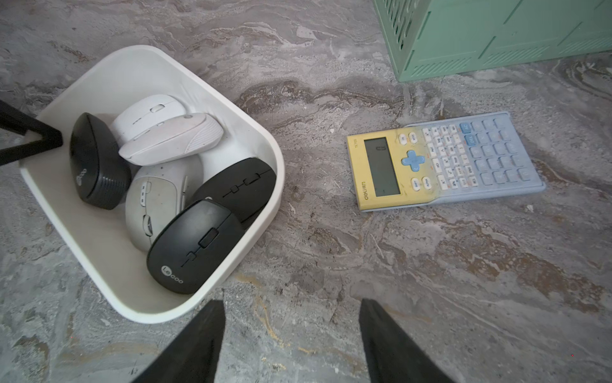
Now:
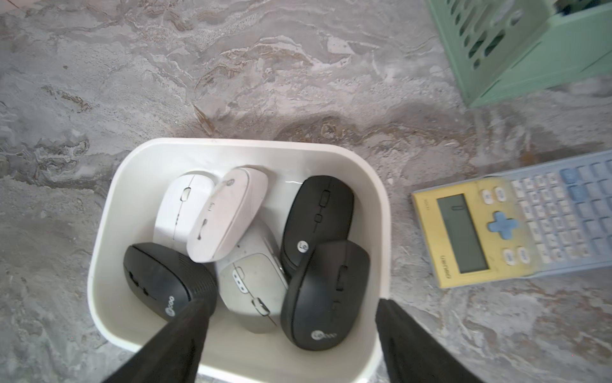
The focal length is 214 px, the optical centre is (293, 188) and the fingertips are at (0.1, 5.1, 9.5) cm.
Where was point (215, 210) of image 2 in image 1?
[159, 127]
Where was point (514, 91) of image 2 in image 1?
[431, 69]
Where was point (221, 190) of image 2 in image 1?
[177, 117]
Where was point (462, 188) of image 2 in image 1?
[385, 133]
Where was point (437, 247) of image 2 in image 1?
[360, 176]
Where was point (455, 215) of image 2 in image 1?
[377, 153]
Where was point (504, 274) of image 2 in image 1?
[411, 198]
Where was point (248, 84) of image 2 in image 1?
[227, 53]
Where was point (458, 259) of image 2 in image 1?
[376, 186]
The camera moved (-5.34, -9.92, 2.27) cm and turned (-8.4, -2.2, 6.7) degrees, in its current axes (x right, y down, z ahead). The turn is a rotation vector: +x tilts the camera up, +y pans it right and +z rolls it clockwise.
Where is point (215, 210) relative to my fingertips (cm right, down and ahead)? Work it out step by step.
Same point in image 1: (159, 127)
Lens distortion: small
With the camera's turn undone = (159, 127) rotated by (8.4, 2.2, -6.7) degrees = (156, 110)
Parallax in y = 110 - 210 = -100 px
Pixels from centre = 110 - 188 = -78 px
Depth = (focal length * move down - pixels from centre * move ahead) / parallax = (214 * (-9.92) - (-78) * 2.27) / (-100) = (-2122.88 - (-177.06)) / (-100) = -1945.82 / (-100) = 19.5 cm
Right of the camera = (x - centre x) * depth / focal length = (215 - 293) * 19.5 / 214 = -7.1 cm
Down from the camera = (y - centre y) * depth / focal length = (210 - 188) * 19.5 / 214 = 2.0 cm
Offset = (right, down, depth) - fingertips = (-7.1, 2.0, 19.5) - (0.1, 5.1, 9.5) = (-7.2, -3.1, 10.0) cm
Between the fingers? no
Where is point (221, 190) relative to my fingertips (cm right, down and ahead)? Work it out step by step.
Same point in image 1: (177, 117)
Lens distortion: small
With the camera's turn undone = (177, 117) rotated by (8.4, 2.2, -6.7) degrees = (172, 97)
Parallax in y = 97 - 190 = -93 px
Pixels from centre = 97 - 188 = -91 px
Depth = (focal length * move down - pixels from centre * move ahead) / parallax = (214 * (-9.92) - (-91) * 2.27) / (-93) = (-2122.88 - (-206.57)) / (-93) = -1916.31 / (-93) = 20.6 cm
Right of the camera = (x - centre x) * depth / focal length = (221 - 293) * 20.6 / 214 = -6.9 cm
Down from the camera = (y - centre y) * depth / focal length = (190 - 188) * 20.6 / 214 = 0.2 cm
Offset = (right, down, depth) - fingertips = (-6.9, 0.2, 20.6) - (0.1, 5.1, 9.5) = (-7.0, -4.9, 11.1) cm
Between the fingers? no
